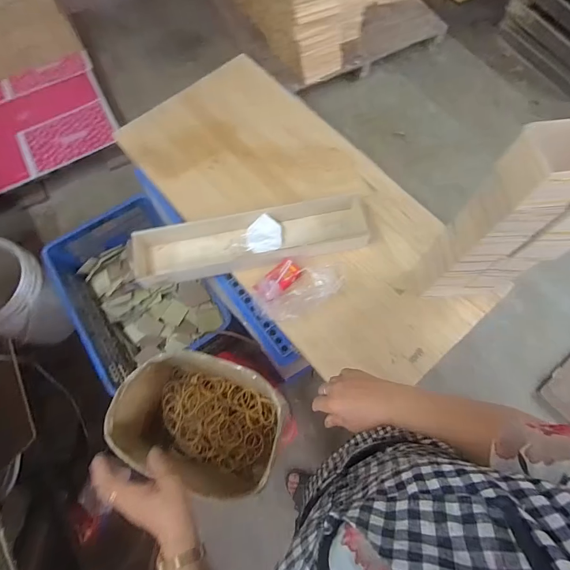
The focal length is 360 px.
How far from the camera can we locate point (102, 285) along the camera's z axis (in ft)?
4.353

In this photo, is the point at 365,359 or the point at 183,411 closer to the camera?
the point at 183,411

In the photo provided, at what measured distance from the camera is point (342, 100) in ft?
5.786

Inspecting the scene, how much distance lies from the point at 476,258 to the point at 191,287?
3.235ft

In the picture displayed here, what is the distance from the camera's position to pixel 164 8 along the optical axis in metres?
2.042

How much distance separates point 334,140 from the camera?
1149mm

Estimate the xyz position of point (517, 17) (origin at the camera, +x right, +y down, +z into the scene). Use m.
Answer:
(1.153, -1.330, 1.765)

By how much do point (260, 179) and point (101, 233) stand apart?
2.101 ft

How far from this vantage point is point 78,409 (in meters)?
1.253

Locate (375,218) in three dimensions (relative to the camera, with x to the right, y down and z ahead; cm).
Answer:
(27.3, -19.9, 107.4)

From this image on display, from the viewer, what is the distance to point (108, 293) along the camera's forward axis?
1336mm

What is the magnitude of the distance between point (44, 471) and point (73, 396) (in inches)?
9.22

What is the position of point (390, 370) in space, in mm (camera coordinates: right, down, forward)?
(262, 213, 885)

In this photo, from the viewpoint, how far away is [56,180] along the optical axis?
1.590 metres

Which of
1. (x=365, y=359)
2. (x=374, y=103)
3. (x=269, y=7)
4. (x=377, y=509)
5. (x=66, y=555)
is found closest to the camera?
(x=377, y=509)

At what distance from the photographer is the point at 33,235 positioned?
1.559 metres

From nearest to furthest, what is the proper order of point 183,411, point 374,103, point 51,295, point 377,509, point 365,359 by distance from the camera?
point 377,509, point 183,411, point 365,359, point 51,295, point 374,103

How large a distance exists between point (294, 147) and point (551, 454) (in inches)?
41.37

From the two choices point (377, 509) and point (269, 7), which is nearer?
point (377, 509)

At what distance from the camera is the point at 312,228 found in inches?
39.82

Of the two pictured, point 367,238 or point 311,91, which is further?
point 311,91

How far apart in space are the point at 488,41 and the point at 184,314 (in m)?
2.226

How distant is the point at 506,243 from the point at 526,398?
87.9 cm
